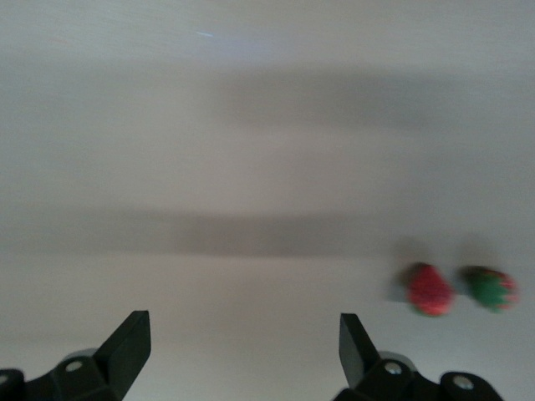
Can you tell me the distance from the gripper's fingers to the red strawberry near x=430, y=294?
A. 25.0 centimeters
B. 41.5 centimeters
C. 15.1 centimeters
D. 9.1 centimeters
C
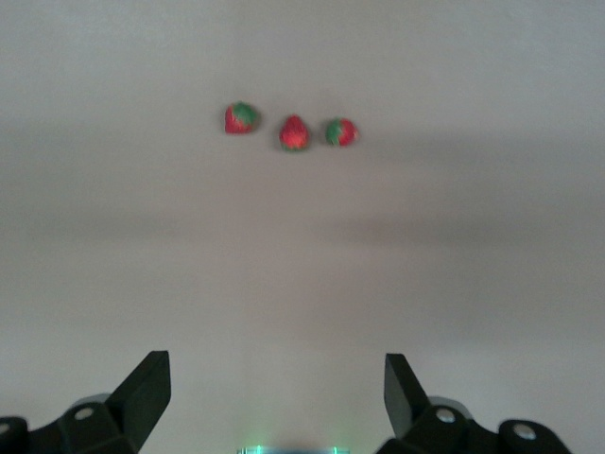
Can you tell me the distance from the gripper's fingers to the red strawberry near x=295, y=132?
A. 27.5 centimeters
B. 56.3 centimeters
A
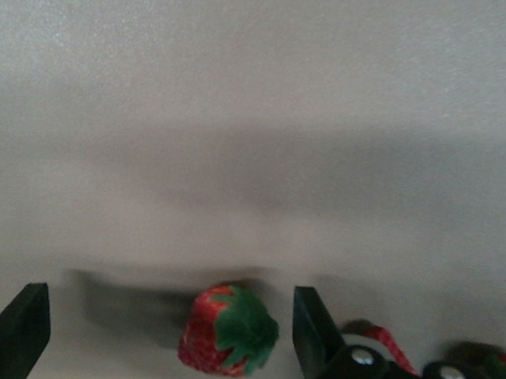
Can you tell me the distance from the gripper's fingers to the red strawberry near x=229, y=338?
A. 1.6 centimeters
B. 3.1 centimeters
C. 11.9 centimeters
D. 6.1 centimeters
B
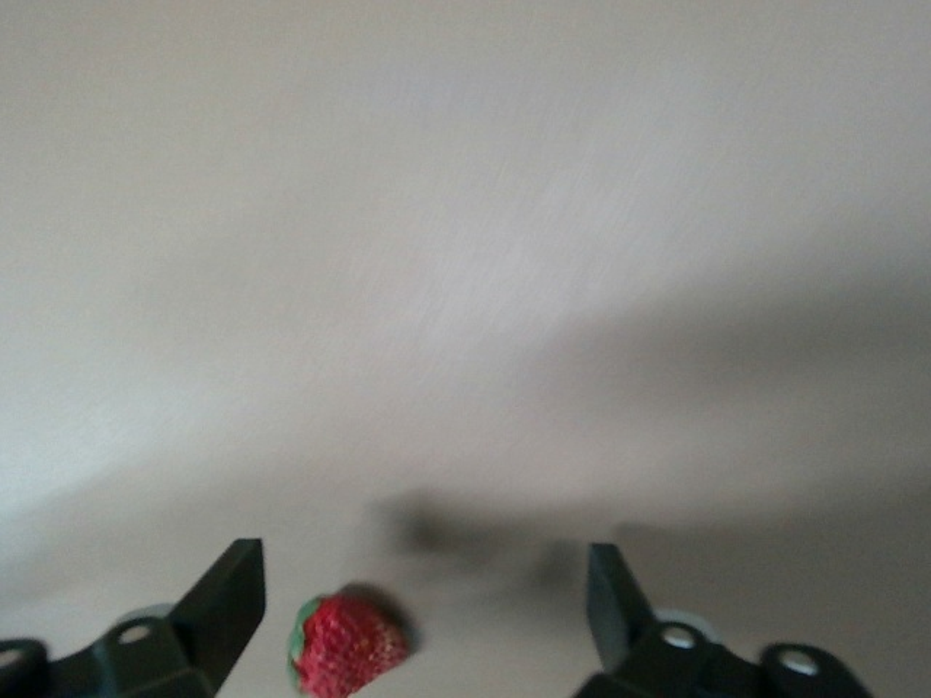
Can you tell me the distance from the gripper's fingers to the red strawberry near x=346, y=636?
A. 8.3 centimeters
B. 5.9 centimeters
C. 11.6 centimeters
B
